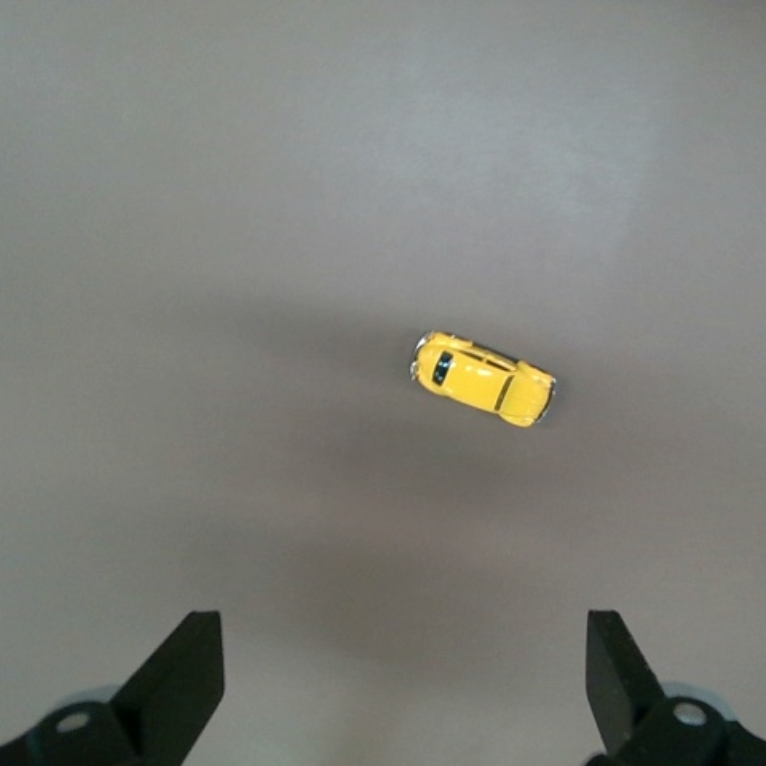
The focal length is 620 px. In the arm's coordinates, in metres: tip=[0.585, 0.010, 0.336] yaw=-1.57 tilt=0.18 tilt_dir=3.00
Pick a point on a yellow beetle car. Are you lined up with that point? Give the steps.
Yellow beetle car: pixel (457, 367)
Going straight down, the gripper lands at: (441, 363)
Offset right in the picture ≈ 0.012 m
Offset up in the picture ≈ -0.004 m
Picture right, in the arm's axes = (cos(yaw), sin(yaw)) = (cos(-1.57), sin(-1.57)) = (0.001, -1.000)
Picture up, in the arm's axes = (-sin(yaw), cos(yaw)) = (1.000, 0.001)
Move = offset right × picture right + offset up × picture up = 0.012 × (0.001, -1.000) + (-0.004) × (1.000, 0.001) = (-0.004, -0.012) m
Goal = tip + move = (0.585, 0.010) + (-0.004, -0.012) = (0.581, -0.002) m
Length of the move = √((-0.004)² + (-0.012)²) = 0.013 m
Lined up (within 0.02 m)? 0.013 < 0.02, so yes
